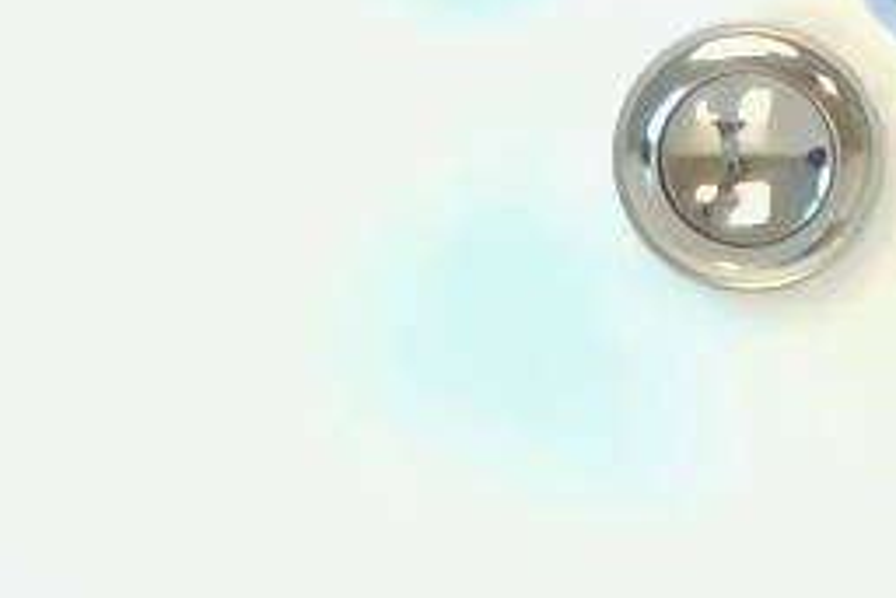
For a two-finger grasp, how wide is the drain?
a: 9.1 centimeters
b: 6.1 centimeters
=> b
